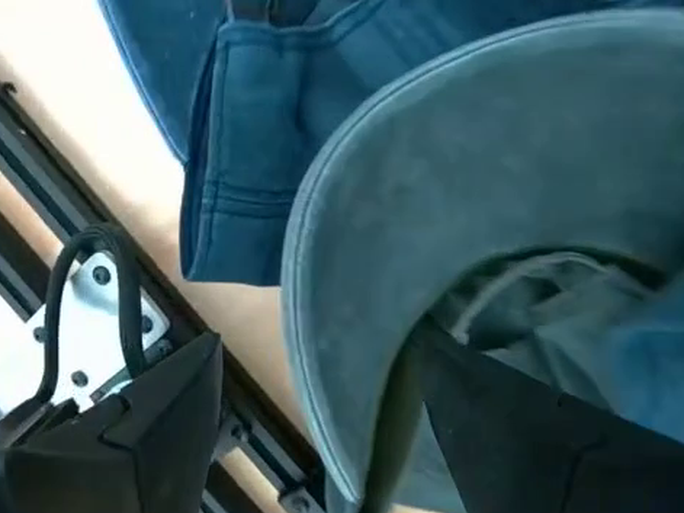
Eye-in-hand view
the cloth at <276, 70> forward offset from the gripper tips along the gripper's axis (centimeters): 8.8
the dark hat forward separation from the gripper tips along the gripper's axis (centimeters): 5.1
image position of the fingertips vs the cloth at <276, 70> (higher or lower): lower
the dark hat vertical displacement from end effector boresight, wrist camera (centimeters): 4.2 up
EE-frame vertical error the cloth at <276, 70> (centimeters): 6.4 up
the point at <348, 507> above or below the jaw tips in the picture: below
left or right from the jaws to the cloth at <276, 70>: left
